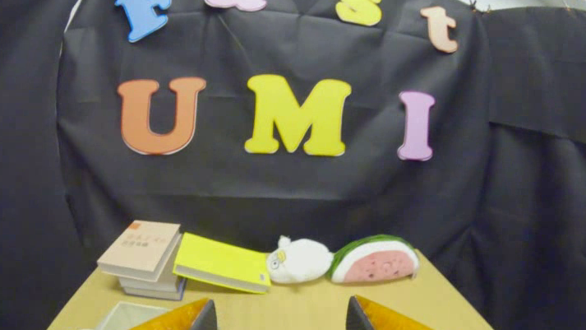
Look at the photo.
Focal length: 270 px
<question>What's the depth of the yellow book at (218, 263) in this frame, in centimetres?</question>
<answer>roughly 62.4 centimetres</answer>
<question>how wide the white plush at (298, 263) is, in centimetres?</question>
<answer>roughly 17.6 centimetres</answer>
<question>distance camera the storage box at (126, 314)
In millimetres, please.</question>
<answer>roughly 354 millimetres</answer>
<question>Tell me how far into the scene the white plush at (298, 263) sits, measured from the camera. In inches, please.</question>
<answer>roughly 26.1 inches</answer>
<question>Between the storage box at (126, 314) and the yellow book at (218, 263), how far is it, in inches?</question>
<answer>roughly 11.6 inches</answer>
